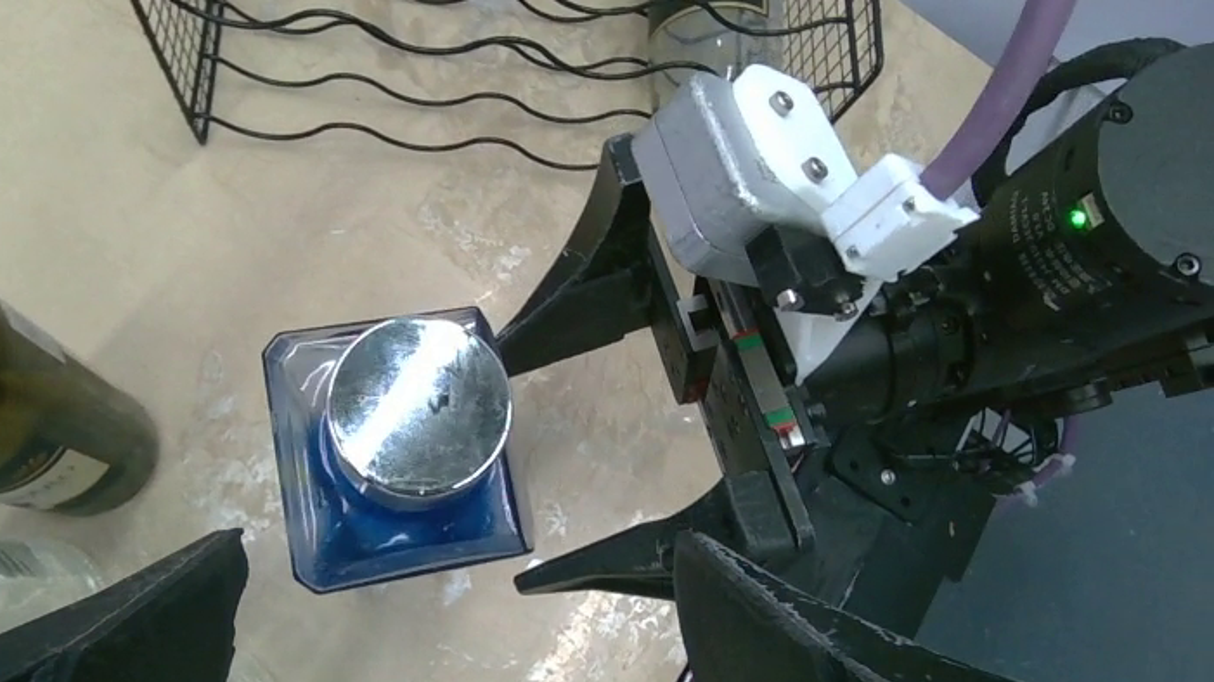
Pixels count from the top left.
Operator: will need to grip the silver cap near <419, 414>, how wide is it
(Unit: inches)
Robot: 1.3 inches or so.
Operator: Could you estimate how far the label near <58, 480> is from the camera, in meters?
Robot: Somewhere near 0.315 meters.
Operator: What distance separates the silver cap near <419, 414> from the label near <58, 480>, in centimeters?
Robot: Just about 25.4 centimeters.
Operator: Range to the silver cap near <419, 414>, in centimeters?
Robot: That's 13.2 centimeters.
